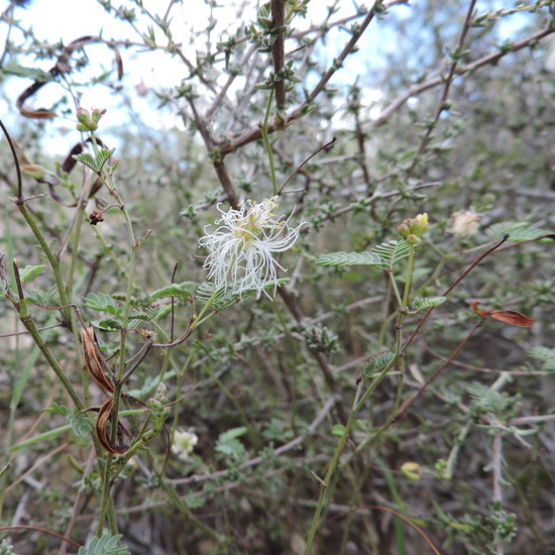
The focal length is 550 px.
Query: How far should the jaws open to grab the flower head @ (247, 246) (mm)? No need to be exact. Digits only.
Result: 26
Query: I'd like the distance from the camera to the curled seed pod @ (95, 359). Answer in mm. No need to be exact. Digits only.
Result: 135
